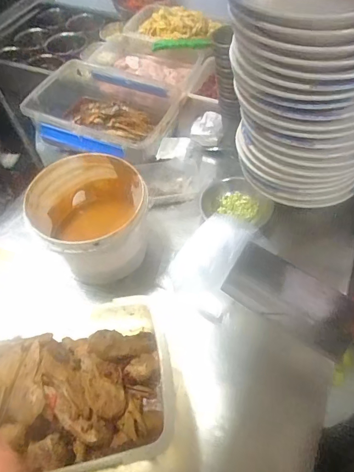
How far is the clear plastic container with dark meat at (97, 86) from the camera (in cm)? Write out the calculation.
Endpoints: (38, 85), (169, 126)
True size ≈ 36.8 cm
Size in pixels = √((169 - 38)² + (126 - 85)²) = 137 px
Focal length ≈ 370 px
Depth = focal length · true size / size in pixels = 370 · 36.8 / 137 = 99.4 cm
